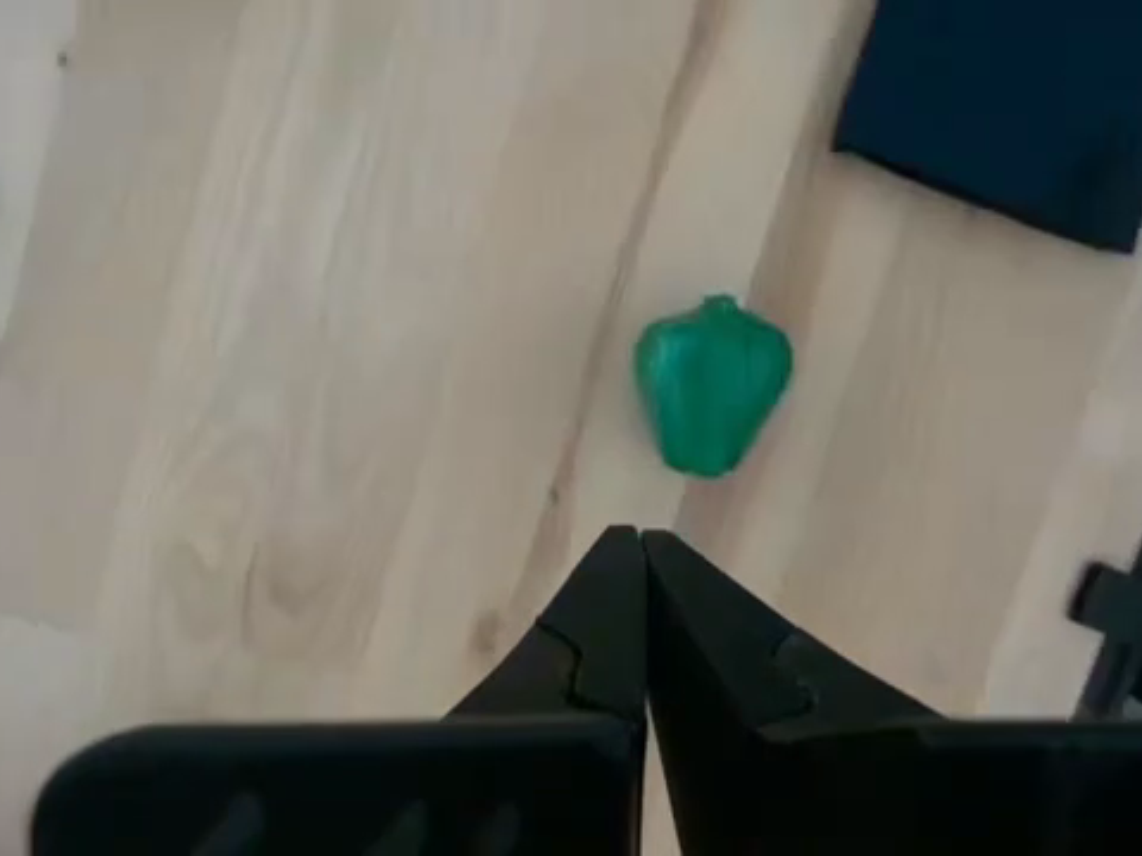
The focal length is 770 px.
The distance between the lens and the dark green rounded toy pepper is 9.9 inches.
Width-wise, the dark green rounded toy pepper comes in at 2.0 inches.
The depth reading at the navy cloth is 10.4 inches.
